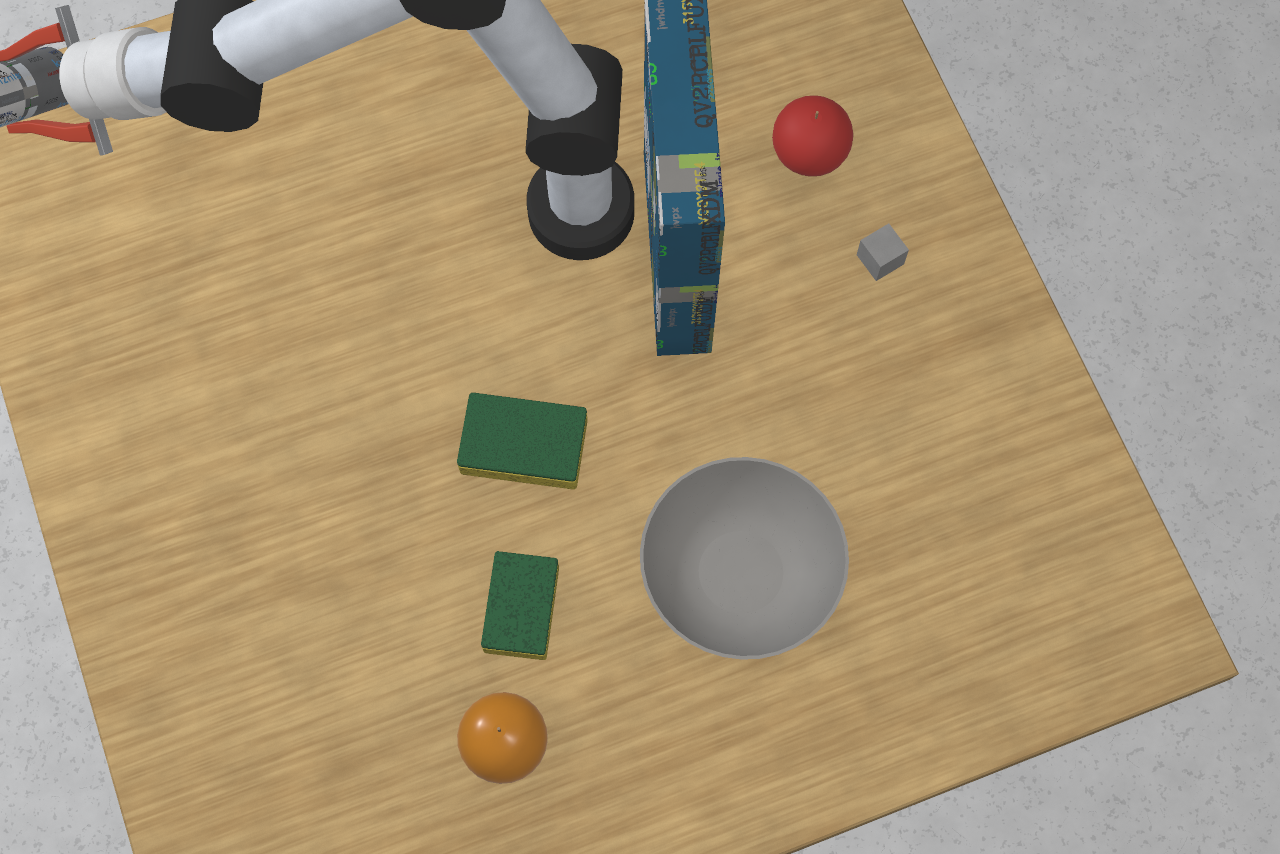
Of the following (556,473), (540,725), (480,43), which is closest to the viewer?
(480,43)

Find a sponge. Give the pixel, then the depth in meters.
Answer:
(522, 440), 1.588 meters

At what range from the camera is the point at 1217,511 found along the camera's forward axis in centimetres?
235.2

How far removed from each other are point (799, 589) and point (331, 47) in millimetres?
606

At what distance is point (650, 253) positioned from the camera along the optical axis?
1.674 metres

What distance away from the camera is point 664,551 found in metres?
1.561

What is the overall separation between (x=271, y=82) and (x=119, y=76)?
1.088 ft

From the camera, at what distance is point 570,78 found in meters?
1.433

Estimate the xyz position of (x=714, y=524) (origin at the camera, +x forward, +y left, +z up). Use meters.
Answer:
(1.588, -0.066, -0.087)

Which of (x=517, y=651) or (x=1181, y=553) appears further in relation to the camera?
(x=1181, y=553)

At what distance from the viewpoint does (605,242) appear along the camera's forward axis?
165.2 cm

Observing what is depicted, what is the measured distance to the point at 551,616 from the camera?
1.553 meters

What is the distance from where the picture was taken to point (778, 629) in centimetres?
154.5

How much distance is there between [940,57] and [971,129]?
122mm

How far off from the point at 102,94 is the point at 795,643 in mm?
721

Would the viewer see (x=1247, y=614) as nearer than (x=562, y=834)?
No

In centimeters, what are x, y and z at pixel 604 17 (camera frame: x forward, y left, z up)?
(176.6, 3.5, 40.4)

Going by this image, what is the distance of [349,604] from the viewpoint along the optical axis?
5.151 ft
